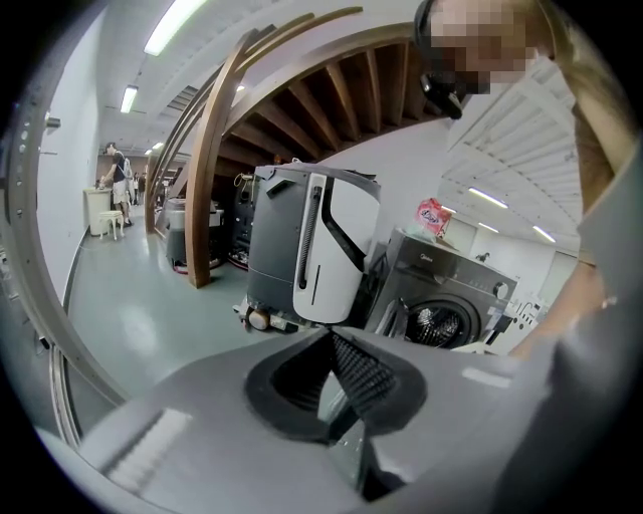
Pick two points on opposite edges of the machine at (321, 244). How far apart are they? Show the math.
Physical size ≈ 62.3 cm
Edge pixels: (253, 232), (367, 252)
Size in pixels = √((367 − 253)² + (252 − 232)²) = 116 px
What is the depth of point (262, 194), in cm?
71.3
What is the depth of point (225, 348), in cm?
71.4
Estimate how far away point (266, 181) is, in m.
0.692
